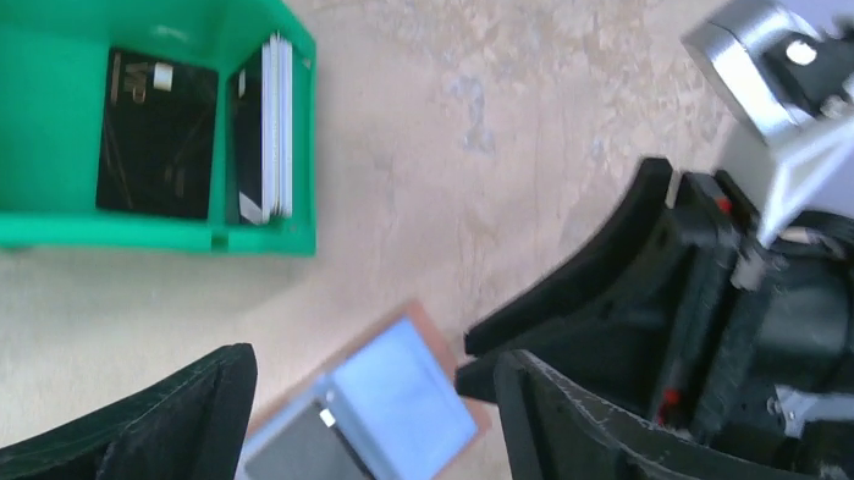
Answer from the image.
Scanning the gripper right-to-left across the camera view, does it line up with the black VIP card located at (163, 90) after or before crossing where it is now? After.
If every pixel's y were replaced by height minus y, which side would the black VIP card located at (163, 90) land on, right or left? Left.
